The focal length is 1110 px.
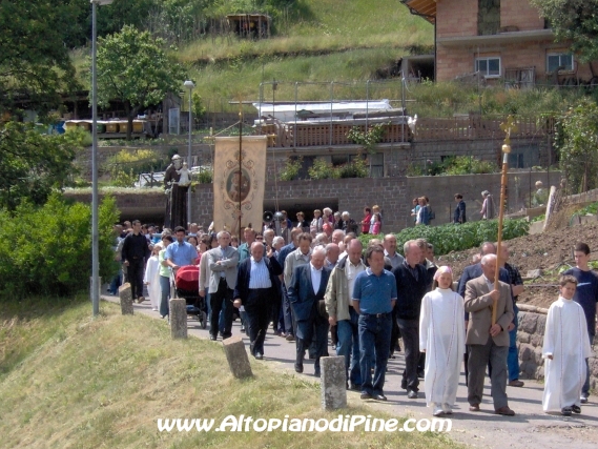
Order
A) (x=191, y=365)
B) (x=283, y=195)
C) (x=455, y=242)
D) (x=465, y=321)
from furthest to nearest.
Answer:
(x=283, y=195) → (x=455, y=242) → (x=191, y=365) → (x=465, y=321)

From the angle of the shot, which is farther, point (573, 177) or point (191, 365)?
point (573, 177)

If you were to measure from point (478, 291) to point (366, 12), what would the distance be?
67071 mm

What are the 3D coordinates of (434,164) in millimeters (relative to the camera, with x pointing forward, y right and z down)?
(41000, 5018, -2217)

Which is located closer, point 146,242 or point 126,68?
point 146,242

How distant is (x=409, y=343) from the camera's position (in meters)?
12.7

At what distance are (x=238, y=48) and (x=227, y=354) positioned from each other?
5190 centimetres

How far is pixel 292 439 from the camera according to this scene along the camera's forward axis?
10826 millimetres

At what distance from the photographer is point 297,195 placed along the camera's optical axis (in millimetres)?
39748

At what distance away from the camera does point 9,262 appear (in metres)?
26.0

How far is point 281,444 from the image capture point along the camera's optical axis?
35.6ft

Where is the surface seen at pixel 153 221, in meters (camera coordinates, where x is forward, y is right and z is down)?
(41.84, -5.47, -0.12)

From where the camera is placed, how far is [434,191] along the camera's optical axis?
3866 centimetres

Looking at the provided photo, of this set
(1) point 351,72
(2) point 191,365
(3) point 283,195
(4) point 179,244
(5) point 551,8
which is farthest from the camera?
(1) point 351,72

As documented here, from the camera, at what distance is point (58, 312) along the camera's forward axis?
81.4 ft

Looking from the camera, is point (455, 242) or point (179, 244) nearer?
point (179, 244)

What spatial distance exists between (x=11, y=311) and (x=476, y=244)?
1095cm

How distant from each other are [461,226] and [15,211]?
11.4 m

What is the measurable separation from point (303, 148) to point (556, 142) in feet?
31.0

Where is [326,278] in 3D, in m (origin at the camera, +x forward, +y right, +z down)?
(14.48, 0.36, 0.70)

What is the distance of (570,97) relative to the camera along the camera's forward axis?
46.7 metres

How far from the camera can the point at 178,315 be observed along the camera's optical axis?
16998 mm

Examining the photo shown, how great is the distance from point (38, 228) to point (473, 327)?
16265 mm
